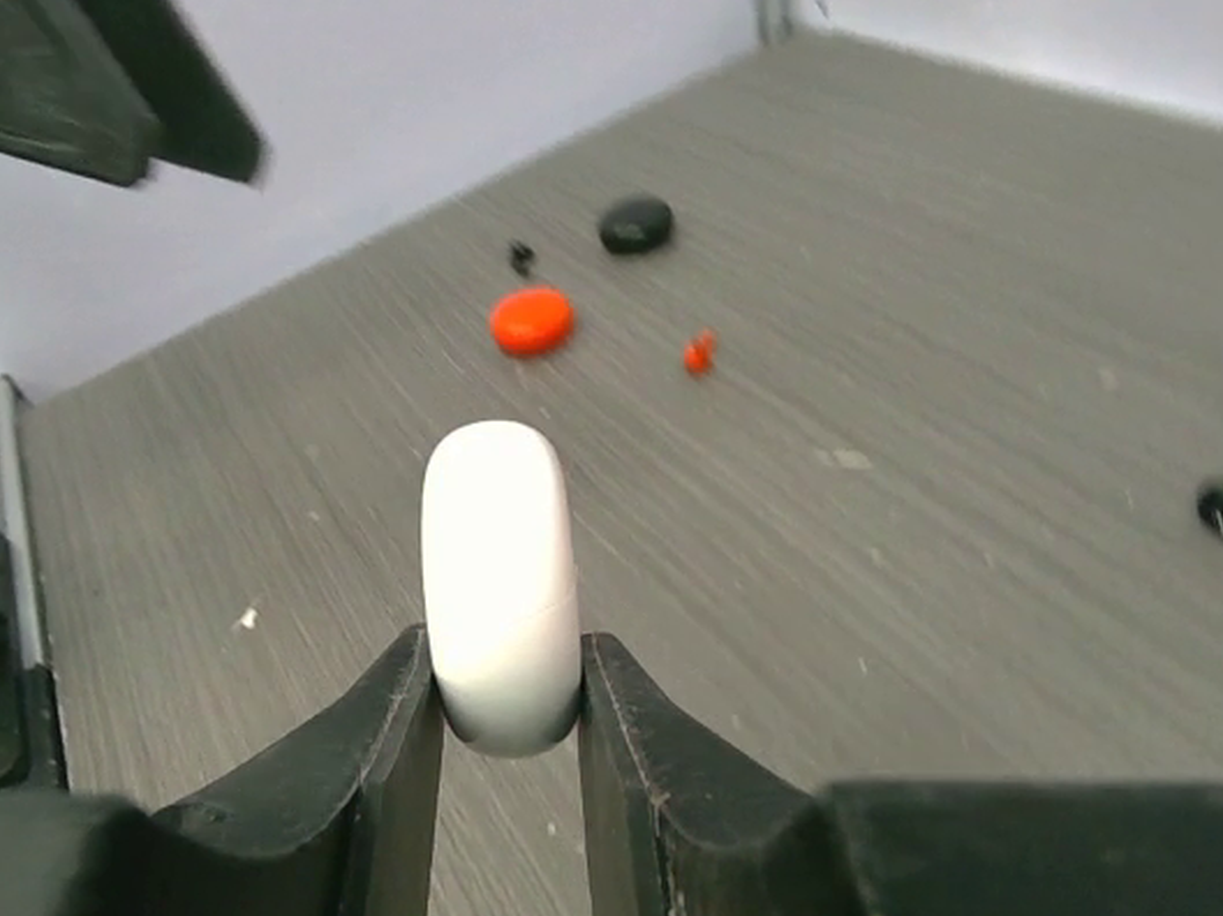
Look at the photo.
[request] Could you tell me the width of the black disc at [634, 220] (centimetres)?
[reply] 4.8
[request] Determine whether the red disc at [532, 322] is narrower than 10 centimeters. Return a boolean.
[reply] True
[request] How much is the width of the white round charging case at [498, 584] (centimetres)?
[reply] 2.0
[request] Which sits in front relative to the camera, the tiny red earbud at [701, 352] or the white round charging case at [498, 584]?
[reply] white round charging case
